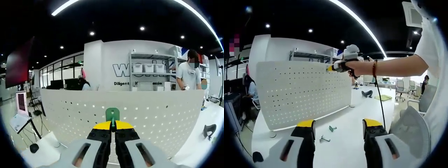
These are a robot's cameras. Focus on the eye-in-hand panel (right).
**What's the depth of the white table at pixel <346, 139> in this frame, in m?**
About 0.281m.

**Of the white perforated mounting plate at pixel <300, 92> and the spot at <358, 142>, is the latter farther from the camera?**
No.

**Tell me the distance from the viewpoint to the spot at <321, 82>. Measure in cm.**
The depth is 45.8cm.

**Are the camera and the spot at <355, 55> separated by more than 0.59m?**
No.

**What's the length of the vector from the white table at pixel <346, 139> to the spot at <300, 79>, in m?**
The distance is about 0.382m.

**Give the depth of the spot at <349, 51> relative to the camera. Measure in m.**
That's 0.310m.

